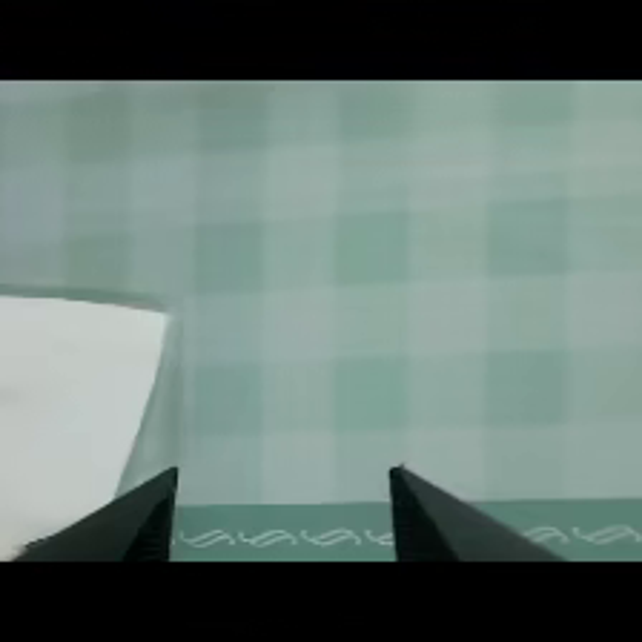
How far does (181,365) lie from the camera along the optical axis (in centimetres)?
37.5

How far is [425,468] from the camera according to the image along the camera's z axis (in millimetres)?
351

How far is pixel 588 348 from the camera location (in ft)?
1.11

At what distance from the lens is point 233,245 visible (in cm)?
37.1

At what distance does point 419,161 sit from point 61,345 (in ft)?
0.75

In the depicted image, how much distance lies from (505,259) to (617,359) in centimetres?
7.6

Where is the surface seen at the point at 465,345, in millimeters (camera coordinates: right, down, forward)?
(100, -7, 349)

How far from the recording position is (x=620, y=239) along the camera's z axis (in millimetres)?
340

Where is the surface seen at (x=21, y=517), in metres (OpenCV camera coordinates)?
(-0.151, 0.094, 0.387)

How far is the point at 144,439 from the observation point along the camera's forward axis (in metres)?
0.38

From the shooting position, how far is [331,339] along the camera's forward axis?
0.36 metres

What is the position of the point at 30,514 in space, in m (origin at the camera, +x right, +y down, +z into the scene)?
(-0.146, 0.092, 0.388)

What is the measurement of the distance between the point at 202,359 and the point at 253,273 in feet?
0.19

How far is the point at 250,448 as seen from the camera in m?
0.37

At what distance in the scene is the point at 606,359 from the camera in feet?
1.11

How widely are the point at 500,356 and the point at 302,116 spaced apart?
0.562 feet

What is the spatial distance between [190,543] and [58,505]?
82mm

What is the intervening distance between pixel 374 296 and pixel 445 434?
83mm
